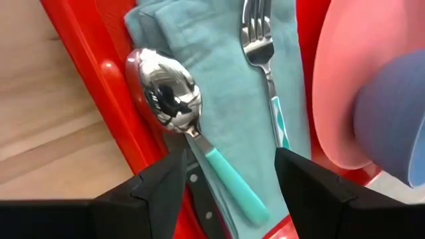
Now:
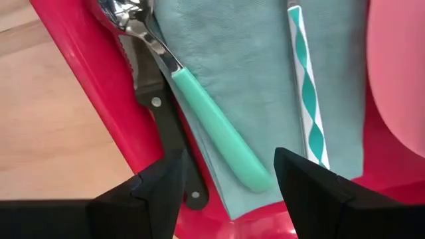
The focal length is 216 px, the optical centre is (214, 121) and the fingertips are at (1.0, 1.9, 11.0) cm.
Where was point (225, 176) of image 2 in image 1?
[237, 217]
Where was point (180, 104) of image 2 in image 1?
[205, 173]
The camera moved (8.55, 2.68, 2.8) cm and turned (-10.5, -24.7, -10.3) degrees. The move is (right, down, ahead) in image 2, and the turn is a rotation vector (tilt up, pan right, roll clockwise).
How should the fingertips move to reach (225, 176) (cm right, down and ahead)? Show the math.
Match in image 1: (237, 217)
Lens distortion: small
Without the rotation = (237, 217) rotated by (10.5, 24.7, 10.3) degrees = (320, 193)
Disparity in x = 320 - 225 = 95 px
Pixels from centre = 320 - 214 = 106 px
Depth = (focal length * move right - pixels from centre * move ahead) / disparity = (216 * 8.55 - 106 * 2.8) / 95 = (1846.8 - 296.8) / 95 = 1550 / 95 = 16.3 cm
Right of the camera = (x - centre x) * depth / focal length = (225 - 214) * 16.3 / 216 = 0.8 cm
Down from the camera = (y - centre y) * depth / focal length = (176 - 121) * 16.3 / 216 = 4.2 cm
From the fingertips = (right, down, depth) - fingertips = (0.8, 4.2, 16.3) - (1.0, 1.9, 11.0) = (-0.2, 2.3, 5.3) cm
Would the fingertips close on that exact spot? no
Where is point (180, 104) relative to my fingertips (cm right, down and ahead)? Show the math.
Match in image 1: (205, 173)
Lens distortion: small
Without the rotation = (205, 173) rotated by (10.5, 24.7, 10.3) degrees = (295, 140)
Disparity in x = 295 - 180 = 115 px
Pixels from centre = 295 - 214 = 81 px
Depth = (focal length * move right - pixels from centre * move ahead) / disparity = (216 * 8.55 - 81 * 2.8) / 115 = (1846.8 - 226.8) / 115 = 1620 / 115 = 14.1 cm
Right of the camera = (x - centre x) * depth / focal length = (180 - 214) * 14.1 / 216 = -2.2 cm
Down from the camera = (y - centre y) * depth / focal length = (104 - 121) * 14.1 / 216 = -1.1 cm
From the fingertips = (right, down, depth) - fingertips = (-2.2, -1.1, 14.1) - (1.0, 1.9, 11.0) = (-3.2, -3.0, 3.1) cm
Would the fingertips close on that exact spot? no
